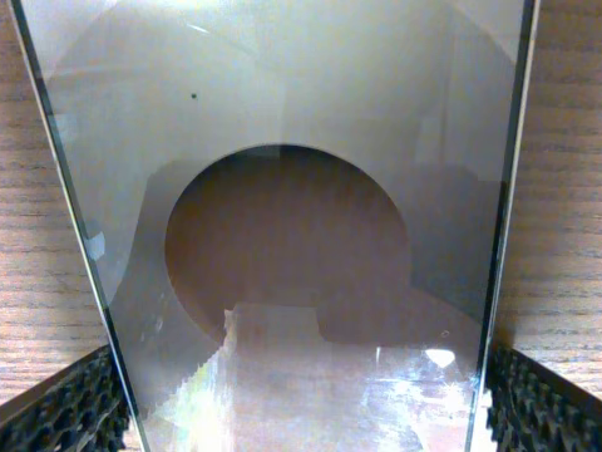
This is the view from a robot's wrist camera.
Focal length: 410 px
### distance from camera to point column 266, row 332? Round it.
Approximately 0.09 m.

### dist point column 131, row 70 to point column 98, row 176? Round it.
Just about 0.02 m.

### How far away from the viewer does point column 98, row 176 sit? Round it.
Estimated at 0.07 m.

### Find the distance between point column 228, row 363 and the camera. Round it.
Its depth is about 0.09 m.

